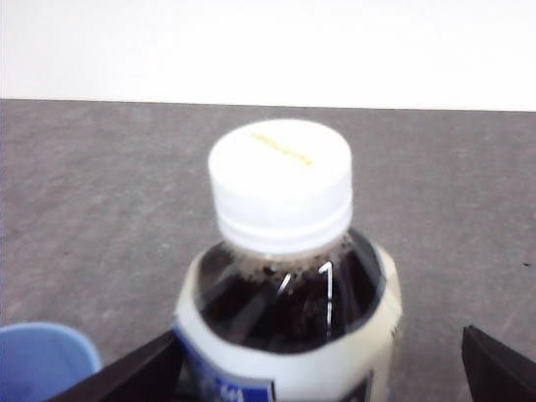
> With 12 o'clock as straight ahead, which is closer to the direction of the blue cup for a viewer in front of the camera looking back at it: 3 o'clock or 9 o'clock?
3 o'clock
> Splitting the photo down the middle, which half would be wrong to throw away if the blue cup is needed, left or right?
left
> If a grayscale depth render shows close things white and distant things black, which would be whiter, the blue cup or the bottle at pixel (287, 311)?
the bottle
